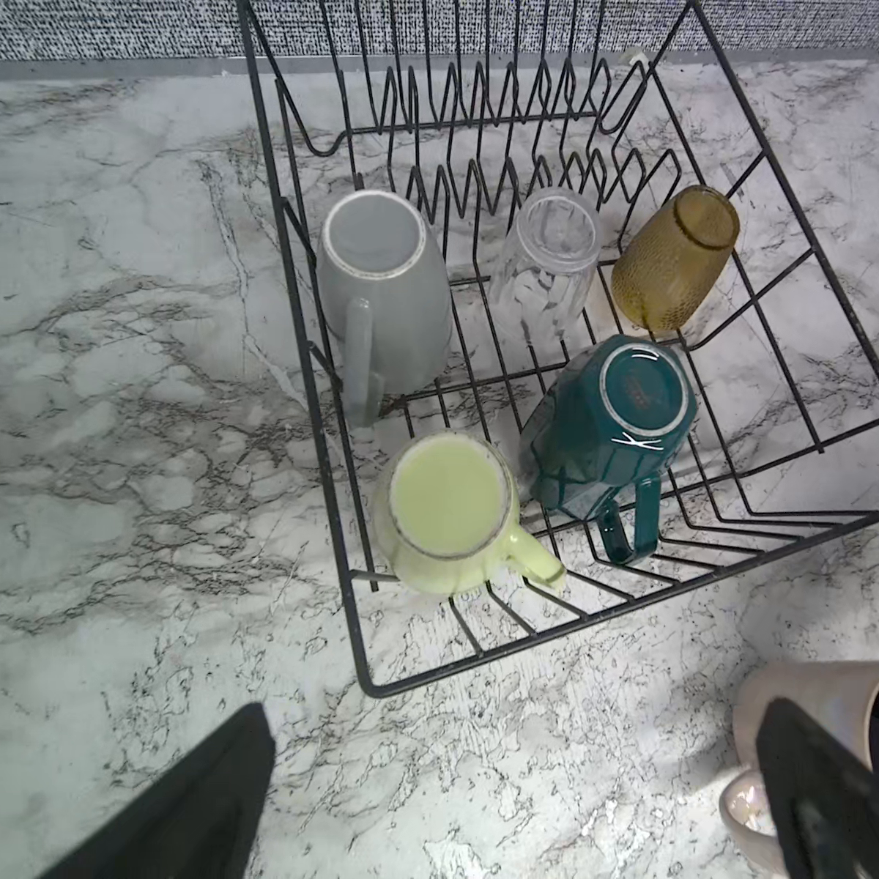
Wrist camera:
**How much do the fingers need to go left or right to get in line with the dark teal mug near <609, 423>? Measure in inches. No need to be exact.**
Approximately 2 in right.

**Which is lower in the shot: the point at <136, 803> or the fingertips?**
In the shot, the point at <136, 803> appears lower than the fingertips.

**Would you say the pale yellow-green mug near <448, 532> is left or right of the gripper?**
Left, that's it.

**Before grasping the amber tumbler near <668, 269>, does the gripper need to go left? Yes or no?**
No

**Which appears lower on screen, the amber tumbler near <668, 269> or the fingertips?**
The fingertips are lower in the 2D image.

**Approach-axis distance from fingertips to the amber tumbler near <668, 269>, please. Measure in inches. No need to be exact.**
About 12 in, forward only.

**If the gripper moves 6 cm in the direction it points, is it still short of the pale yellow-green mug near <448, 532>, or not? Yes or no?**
Yes

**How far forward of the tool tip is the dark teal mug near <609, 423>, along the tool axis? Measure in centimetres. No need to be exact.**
Around 15 cm to go.

